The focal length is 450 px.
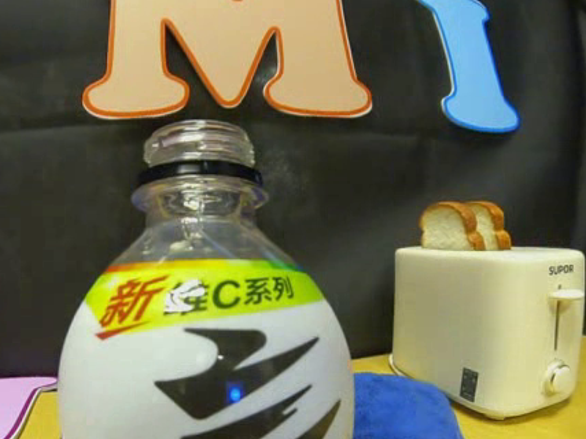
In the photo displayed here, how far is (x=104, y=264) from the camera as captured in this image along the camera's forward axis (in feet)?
1.730

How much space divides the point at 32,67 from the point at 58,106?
0.079 metres

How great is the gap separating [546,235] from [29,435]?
0.846 meters

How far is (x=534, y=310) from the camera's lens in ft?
1.222

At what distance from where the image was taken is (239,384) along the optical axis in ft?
0.219

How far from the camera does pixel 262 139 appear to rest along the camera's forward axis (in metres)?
0.579

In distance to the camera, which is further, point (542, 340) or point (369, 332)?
point (369, 332)

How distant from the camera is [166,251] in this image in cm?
8.4

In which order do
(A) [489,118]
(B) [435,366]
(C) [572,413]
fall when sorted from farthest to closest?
(A) [489,118]
(B) [435,366]
(C) [572,413]

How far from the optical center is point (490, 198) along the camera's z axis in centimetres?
68.7

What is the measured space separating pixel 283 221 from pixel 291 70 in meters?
0.240

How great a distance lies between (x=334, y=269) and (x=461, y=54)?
0.482 meters

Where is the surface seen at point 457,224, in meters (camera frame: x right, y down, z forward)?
(0.187, 0.001, 0.478)

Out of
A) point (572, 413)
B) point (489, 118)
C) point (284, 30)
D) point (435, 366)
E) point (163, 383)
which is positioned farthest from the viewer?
point (489, 118)

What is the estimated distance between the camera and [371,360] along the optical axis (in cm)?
60.2

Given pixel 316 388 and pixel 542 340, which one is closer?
pixel 316 388

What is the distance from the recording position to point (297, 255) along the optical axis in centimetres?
61.0

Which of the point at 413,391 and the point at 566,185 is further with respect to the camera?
the point at 566,185

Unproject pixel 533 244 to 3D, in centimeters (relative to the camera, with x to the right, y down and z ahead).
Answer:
(43.2, 3.3, 70.8)

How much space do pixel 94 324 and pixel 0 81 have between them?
0.579 meters

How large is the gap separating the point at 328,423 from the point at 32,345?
1.872 feet

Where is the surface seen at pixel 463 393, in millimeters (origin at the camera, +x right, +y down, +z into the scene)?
(182, 192, 397)

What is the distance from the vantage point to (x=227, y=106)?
0.556 m
